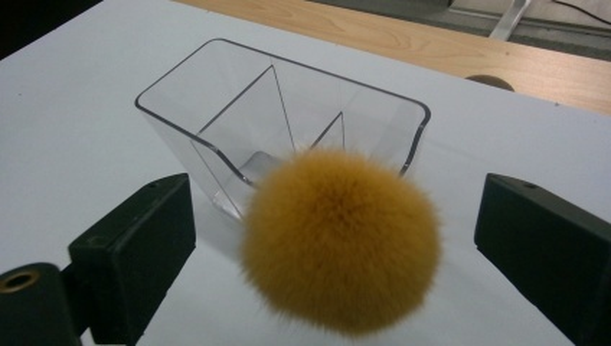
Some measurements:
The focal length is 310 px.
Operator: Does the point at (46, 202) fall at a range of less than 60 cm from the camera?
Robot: yes
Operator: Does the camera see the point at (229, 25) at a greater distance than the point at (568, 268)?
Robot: yes
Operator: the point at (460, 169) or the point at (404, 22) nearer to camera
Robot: the point at (460, 169)
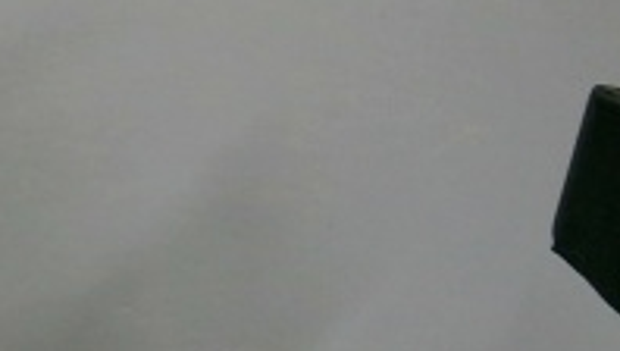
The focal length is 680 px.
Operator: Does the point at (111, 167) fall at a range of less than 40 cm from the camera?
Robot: yes
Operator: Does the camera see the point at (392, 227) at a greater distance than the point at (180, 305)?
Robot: yes
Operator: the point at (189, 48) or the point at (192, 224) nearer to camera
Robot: the point at (192, 224)
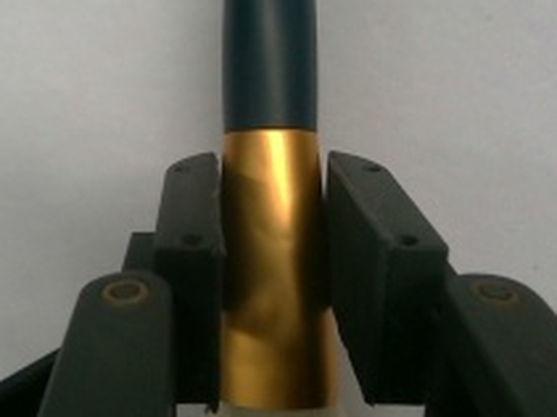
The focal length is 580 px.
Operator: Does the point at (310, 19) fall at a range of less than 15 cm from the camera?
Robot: yes
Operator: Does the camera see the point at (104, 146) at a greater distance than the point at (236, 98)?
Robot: yes
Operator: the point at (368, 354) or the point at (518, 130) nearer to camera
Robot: the point at (368, 354)
